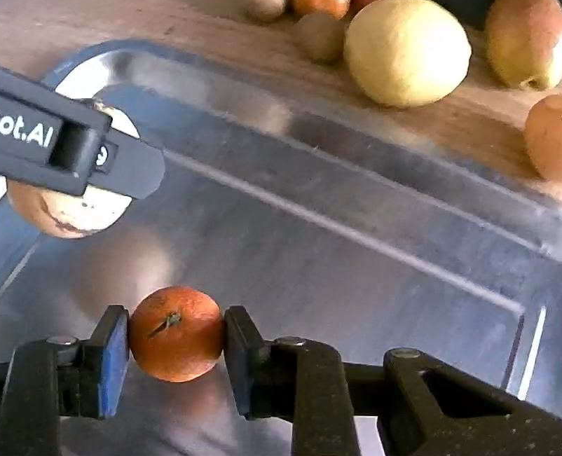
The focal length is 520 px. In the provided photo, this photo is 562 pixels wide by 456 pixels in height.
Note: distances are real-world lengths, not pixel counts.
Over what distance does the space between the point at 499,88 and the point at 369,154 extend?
0.11 metres

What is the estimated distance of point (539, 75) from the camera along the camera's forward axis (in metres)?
0.25

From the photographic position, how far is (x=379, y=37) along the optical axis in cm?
23.2

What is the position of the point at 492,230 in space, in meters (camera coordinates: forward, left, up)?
(0.226, -0.097, -0.002)

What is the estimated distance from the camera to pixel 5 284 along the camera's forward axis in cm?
20.1

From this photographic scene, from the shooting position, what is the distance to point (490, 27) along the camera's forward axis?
0.26 m

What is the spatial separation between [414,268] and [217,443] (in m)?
0.10

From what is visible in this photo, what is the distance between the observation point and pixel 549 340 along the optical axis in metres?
0.20

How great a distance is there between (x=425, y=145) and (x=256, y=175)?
0.262ft

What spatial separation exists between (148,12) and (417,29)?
0.553 feet

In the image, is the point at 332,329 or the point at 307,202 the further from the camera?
the point at 307,202

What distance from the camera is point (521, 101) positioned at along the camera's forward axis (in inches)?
10.78

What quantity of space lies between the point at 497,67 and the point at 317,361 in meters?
0.24

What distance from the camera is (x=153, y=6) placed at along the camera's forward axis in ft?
0.99

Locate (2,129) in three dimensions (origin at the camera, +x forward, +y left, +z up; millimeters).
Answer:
(84, 50, 18)

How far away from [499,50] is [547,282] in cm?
12.6

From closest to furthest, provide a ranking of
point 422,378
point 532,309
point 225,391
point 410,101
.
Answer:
point 422,378
point 225,391
point 532,309
point 410,101

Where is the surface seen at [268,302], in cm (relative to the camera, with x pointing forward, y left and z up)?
(20.6, 0.5, -2.9)

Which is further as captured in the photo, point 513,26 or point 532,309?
point 513,26

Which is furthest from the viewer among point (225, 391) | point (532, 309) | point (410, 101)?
point (410, 101)

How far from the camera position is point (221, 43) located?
285mm

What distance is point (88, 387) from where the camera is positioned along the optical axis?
9.4 centimetres

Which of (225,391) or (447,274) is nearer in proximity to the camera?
(225,391)
